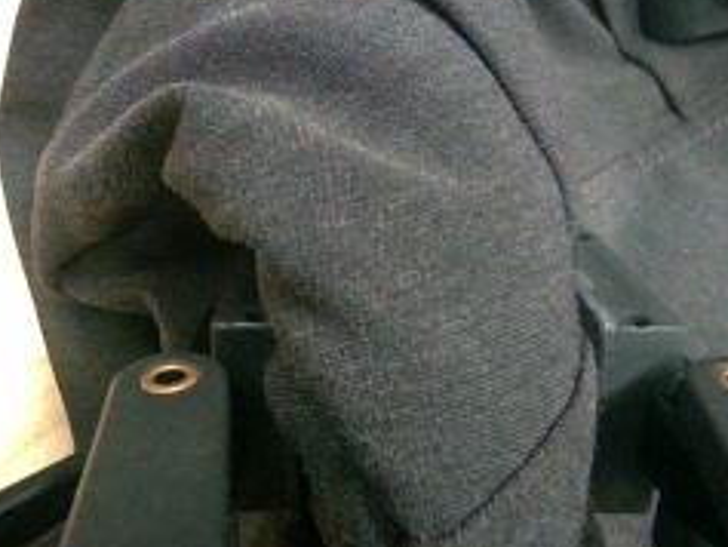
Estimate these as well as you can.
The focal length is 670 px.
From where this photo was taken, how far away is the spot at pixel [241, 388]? approx. 7.8 cm
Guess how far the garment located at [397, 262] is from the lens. approx. 7.0 cm
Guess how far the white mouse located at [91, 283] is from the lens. no white mouse visible
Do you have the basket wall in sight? nope
